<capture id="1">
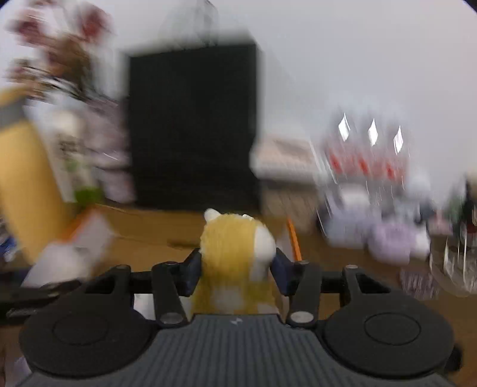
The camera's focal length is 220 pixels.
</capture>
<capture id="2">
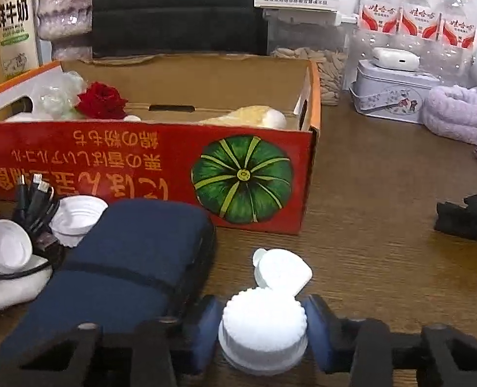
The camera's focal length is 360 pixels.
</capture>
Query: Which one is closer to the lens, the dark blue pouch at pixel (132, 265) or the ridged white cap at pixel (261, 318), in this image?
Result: the ridged white cap
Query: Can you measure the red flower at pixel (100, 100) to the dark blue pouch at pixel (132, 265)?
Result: 26.3 cm
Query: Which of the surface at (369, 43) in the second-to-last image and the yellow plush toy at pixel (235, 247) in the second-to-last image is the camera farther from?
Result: the surface at (369, 43) in the second-to-last image
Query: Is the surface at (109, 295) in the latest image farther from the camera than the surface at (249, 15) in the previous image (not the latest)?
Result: no
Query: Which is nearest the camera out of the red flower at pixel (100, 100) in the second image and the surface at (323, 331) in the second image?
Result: the surface at (323, 331) in the second image
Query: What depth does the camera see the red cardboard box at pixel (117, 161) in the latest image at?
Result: 21.2 cm
